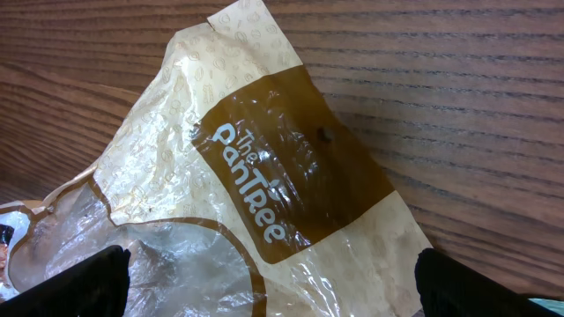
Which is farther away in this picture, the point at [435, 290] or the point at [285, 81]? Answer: the point at [285, 81]
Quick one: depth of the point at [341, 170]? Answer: approx. 0.122 m
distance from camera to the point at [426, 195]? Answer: approx. 0.120 m
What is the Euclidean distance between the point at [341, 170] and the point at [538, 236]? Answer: approx. 0.079 m
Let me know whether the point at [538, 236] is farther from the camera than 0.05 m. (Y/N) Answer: Y
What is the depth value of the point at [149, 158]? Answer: approx. 0.129 m
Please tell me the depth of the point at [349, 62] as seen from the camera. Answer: approx. 0.127 m
